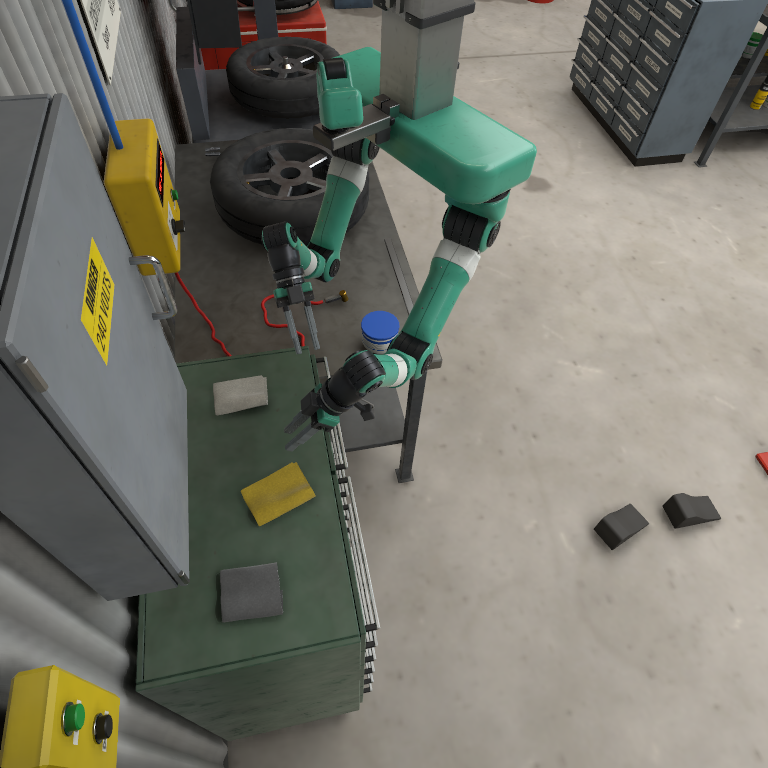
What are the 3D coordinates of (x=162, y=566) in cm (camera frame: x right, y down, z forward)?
(-33.0, 27.1, 85.0)

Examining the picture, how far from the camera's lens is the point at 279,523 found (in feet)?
3.80

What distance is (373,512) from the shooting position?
2.19 meters

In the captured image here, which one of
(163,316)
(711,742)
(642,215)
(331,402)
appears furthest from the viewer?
(642,215)

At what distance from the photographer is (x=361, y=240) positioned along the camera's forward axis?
1.95 meters

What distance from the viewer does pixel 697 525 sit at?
220.6 centimetres

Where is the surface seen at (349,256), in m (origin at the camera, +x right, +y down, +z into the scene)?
(-0.114, -0.423, 1.895)

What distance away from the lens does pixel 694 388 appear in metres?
2.61

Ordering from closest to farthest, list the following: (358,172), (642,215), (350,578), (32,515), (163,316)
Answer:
(32,515), (163,316), (350,578), (358,172), (642,215)

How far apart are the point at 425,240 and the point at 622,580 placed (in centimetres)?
196.4

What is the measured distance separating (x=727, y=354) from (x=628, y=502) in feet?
3.40

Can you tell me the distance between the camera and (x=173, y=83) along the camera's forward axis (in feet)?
9.21

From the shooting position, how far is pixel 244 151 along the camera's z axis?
198.3cm

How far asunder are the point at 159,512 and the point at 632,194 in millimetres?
3515

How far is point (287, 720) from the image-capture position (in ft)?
5.21

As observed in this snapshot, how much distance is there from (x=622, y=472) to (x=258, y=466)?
167.2cm

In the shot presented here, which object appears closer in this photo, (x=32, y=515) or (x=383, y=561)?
(x=32, y=515)

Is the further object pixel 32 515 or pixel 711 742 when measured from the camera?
pixel 711 742

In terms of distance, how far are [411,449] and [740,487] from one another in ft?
4.50

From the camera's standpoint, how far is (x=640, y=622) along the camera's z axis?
6.503 feet

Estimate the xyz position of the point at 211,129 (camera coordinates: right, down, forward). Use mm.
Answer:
(-768, -1133, 2545)

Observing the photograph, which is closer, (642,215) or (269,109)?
(269,109)

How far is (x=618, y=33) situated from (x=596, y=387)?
8.074 ft
